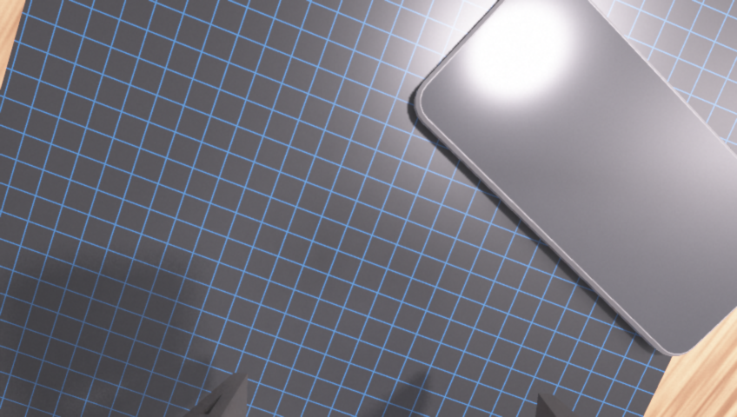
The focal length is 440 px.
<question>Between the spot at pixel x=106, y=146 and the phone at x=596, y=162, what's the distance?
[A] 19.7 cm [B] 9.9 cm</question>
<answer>A</answer>
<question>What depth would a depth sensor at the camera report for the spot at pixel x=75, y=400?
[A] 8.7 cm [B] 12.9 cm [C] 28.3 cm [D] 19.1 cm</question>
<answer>D</answer>
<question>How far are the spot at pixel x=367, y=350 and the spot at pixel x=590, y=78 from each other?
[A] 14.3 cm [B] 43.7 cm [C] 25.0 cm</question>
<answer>A</answer>
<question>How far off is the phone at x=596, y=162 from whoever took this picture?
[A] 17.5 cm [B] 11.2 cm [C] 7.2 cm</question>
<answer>A</answer>
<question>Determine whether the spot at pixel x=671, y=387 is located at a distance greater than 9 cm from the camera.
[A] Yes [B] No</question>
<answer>A</answer>
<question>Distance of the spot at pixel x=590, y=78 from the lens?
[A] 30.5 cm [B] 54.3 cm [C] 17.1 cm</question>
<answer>C</answer>
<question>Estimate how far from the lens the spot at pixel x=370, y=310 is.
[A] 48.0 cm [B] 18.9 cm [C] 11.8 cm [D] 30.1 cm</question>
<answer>B</answer>
